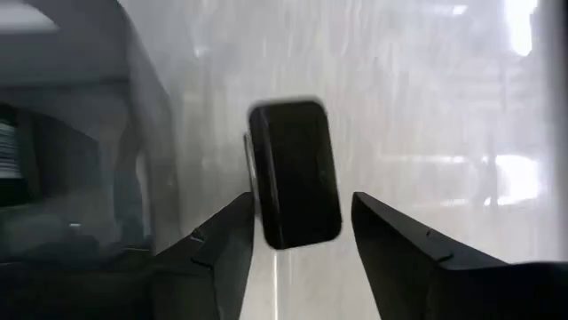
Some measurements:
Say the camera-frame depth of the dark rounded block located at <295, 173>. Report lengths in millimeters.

Estimated at 117mm.

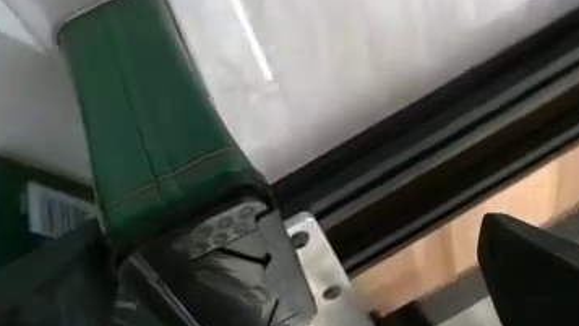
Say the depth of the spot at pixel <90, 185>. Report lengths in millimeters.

Estimated at 176mm.

